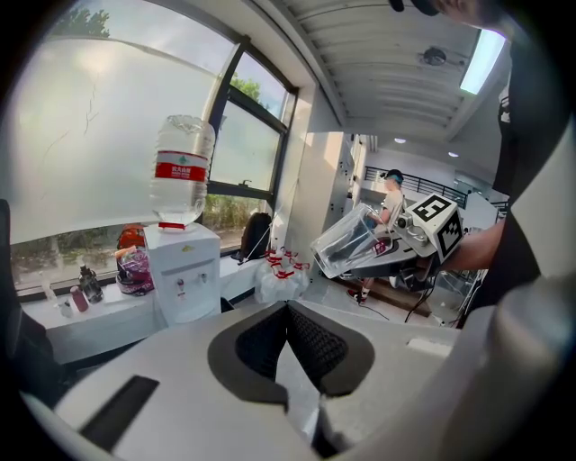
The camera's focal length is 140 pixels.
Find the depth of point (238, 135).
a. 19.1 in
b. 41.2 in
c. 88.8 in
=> b
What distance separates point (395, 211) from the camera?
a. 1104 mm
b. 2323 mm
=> a
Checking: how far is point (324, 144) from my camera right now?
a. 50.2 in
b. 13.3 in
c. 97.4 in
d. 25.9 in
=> a
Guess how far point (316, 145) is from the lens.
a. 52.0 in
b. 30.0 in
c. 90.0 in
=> a
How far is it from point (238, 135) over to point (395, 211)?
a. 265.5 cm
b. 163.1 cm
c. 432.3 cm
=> b
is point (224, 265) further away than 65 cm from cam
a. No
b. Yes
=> b
